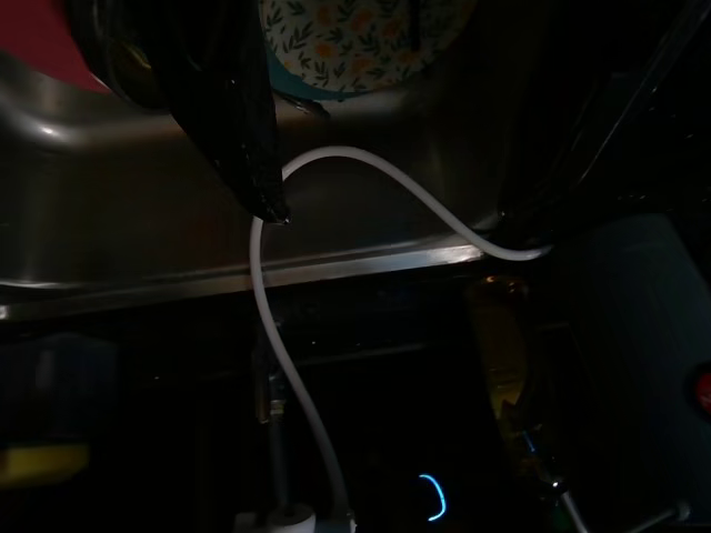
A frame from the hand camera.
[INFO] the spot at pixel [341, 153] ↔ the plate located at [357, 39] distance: 108 mm
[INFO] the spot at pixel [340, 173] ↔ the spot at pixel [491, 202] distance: 164 mm
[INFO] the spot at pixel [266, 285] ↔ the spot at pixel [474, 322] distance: 233 mm
